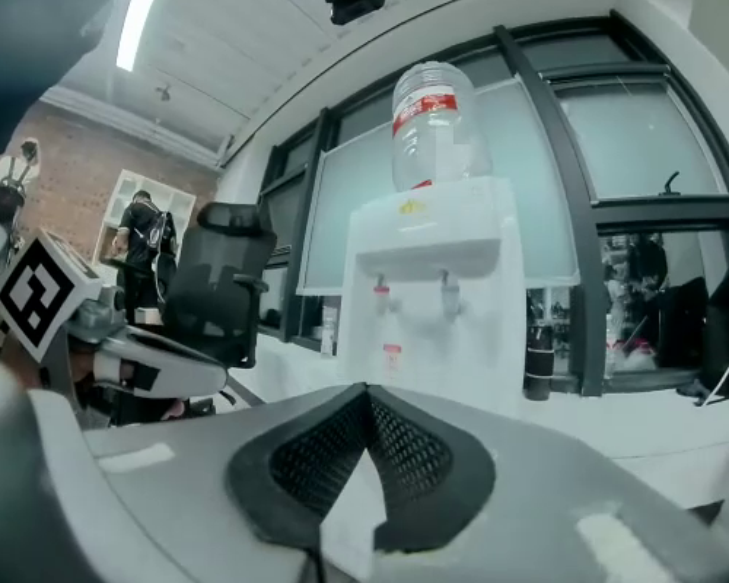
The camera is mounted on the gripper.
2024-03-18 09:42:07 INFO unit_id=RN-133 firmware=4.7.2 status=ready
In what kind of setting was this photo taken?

The photo was taken indoors, in a room resembling an office or a workshop.

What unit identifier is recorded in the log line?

The recorded unit identifier is RN-133.

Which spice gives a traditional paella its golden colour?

Saffron

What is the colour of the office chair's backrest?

Black

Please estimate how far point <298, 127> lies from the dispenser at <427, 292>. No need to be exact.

Roughly 256 centimetres

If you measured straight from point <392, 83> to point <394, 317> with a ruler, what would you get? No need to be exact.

Roughly 201 centimetres

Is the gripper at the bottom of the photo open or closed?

The gripper is partly open, although its fingertips are touching or nearly touching.

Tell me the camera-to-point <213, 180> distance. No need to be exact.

Roughly 260 centimetres

